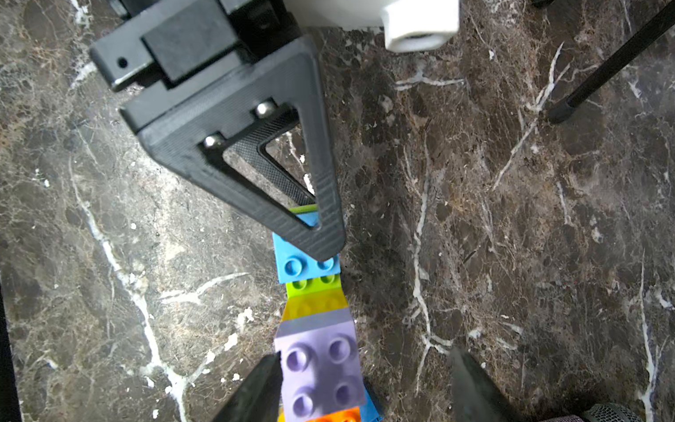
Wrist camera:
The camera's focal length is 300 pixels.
Operator: Along the viewing direction, how far away is the lilac brick at pixel 322,366?
Robot: 12.3 centimetres
Operator: How far is the spot at 615,155 from me, looking through this camera?
Robot: 29.9 centimetres
Operator: Please report the distance between the lens and the spot at 227,117.
Robot: 10.4 centimetres
Operator: I'd like the distance from the camera to the spot at 516,336.
Robot: 29.0 centimetres
Operator: Looking at this photo, what's the depth of the spot at 601,198?
Robot: 29.7 centimetres
Operator: Work out how far the spot at 88,191 is from the camera's viewpoint.
Robot: 26.1 centimetres
